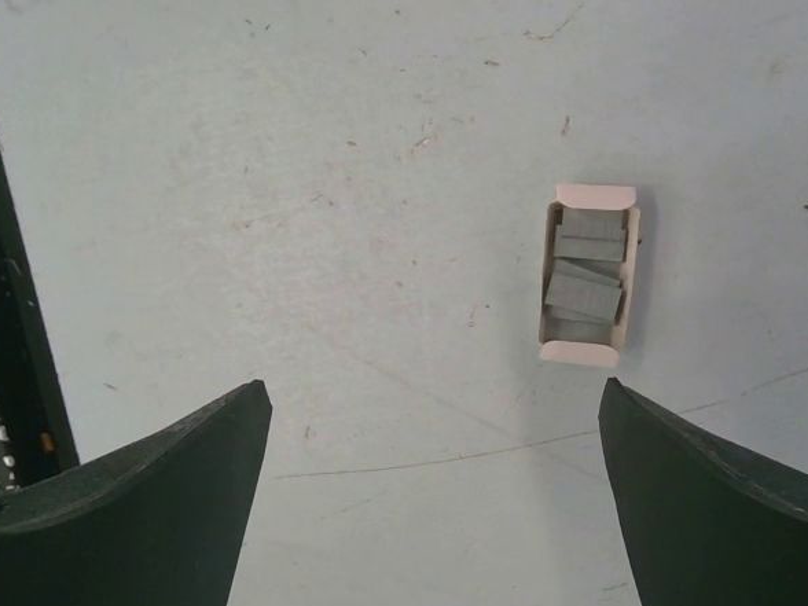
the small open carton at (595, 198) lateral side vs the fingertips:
right
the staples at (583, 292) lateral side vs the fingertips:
right
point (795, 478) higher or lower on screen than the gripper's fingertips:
lower
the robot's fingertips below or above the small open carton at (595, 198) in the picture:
below
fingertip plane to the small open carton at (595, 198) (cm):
8.9
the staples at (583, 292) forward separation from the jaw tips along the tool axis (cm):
6.8
